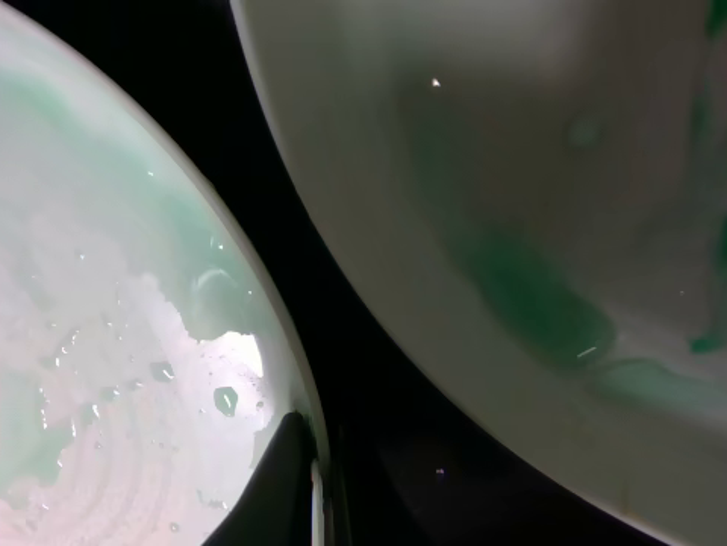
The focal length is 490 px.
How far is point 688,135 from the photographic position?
7.5cm

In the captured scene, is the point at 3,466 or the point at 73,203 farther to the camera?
the point at 3,466

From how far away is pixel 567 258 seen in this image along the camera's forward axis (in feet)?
0.271

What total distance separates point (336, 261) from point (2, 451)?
0.311 ft

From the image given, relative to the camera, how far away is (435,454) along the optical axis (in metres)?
0.099

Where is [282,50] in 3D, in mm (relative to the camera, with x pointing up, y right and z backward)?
(35, -13, -76)

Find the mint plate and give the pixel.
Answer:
(29, 378)

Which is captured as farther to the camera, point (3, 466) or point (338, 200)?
point (3, 466)

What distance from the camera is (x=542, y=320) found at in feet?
0.283

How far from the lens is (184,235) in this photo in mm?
88

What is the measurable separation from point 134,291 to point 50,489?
0.058 m

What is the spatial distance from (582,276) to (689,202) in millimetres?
18

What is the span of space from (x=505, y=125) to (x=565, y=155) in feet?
0.033

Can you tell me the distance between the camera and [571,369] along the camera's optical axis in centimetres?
8.8

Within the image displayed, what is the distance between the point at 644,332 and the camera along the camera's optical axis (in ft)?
0.280

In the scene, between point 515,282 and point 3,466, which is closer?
point 515,282

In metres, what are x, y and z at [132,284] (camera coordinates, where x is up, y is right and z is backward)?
(-0.002, -0.045, -0.092)

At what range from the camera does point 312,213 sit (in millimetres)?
84
